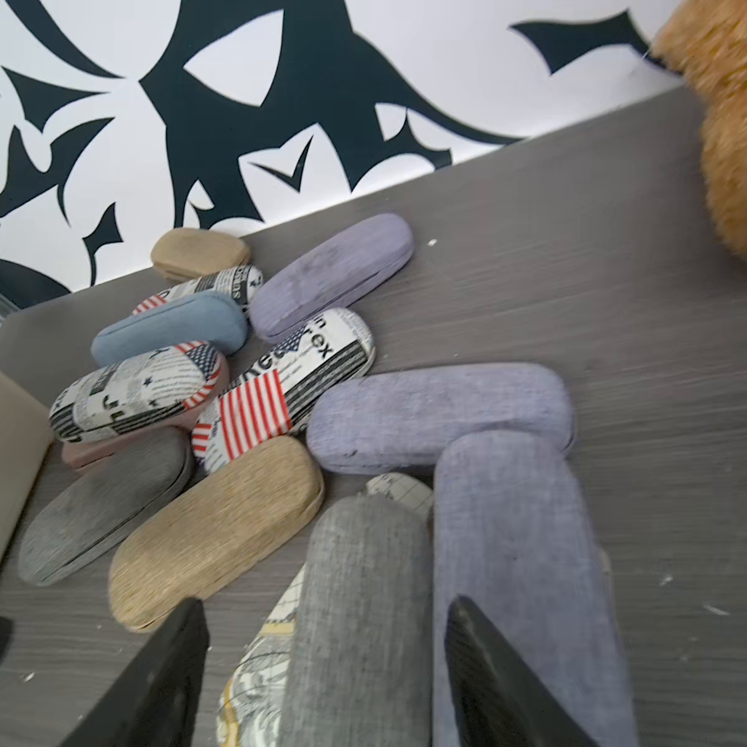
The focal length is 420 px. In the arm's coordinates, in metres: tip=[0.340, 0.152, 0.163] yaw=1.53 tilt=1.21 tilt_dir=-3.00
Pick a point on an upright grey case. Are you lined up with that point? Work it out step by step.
Upright grey case: pixel (358, 620)
Spot straight below the gripper: (438, 674)
Error right in the image ≈ -0.026 m
Error up in the image ≈ 0.017 m
Image right, in the arm's axes = (cos(yaw), sin(yaw)) = (cos(1.53), sin(1.53)) = (0.041, 0.999)
Image up, in the arm's axes = (-sin(yaw), cos(yaw)) = (-0.999, 0.041)
Move = error right * image right + error up * image up = -0.026 * (0.041, 0.999) + 0.017 * (-0.999, 0.041) = (-0.018, -0.025) m
Goal = tip + move = (0.340, 0.152) + (-0.018, -0.025) = (0.322, 0.127) m
Distance to move = sqrt((-0.018)^2 + (-0.025)^2) = 0.031 m
Lined up (within 0.02 m)? 0.031 >= 0.02, so no
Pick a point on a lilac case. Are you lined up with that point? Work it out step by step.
Lilac case: pixel (518, 569)
Spot straight below the gripper: (438, 674)
Error right in the image ≈ 0.038 m
Error up in the image ≈ 0.029 m
Image right, in the arm's axes = (cos(yaw), sin(yaw)) = (cos(1.53), sin(1.53)) = (0.041, 0.999)
Image up, in the arm's axes = (-sin(yaw), cos(yaw)) = (-0.999, 0.041)
Move = error right * image right + error up * image up = 0.038 * (0.041, 0.999) + 0.029 * (-0.999, 0.041) = (-0.027, 0.039) m
Goal = tip + move = (0.340, 0.152) + (-0.027, 0.039) = (0.313, 0.191) m
Distance to move = sqrt((-0.027)^2 + 0.039^2) = 0.047 m
Lined up (within 0.02 m)? 0.047 >= 0.02, so no
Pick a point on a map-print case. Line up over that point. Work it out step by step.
Map-print case: pixel (261, 672)
Spot straight below the gripper: (438, 674)
Error right in the image ≈ -0.090 m
Error up in the image ≈ 0.007 m
Image right, in the arm's axes = (cos(yaw), sin(yaw)) = (cos(1.53), sin(1.53)) = (0.041, 0.999)
Image up, in the arm's axes = (-sin(yaw), cos(yaw)) = (-0.999, 0.041)
Move = error right * image right + error up * image up = -0.090 * (0.041, 0.999) + 0.007 * (-0.999, 0.041) = (-0.011, -0.090) m
Goal = tip + move = (0.340, 0.152) + (-0.011, -0.090) = (0.329, 0.062) m
Distance to move = sqrt((-0.011)^2 + (-0.090)^2) = 0.091 m
Lined up before the move (within 0.02 m)? 0.091 >= 0.02, so no
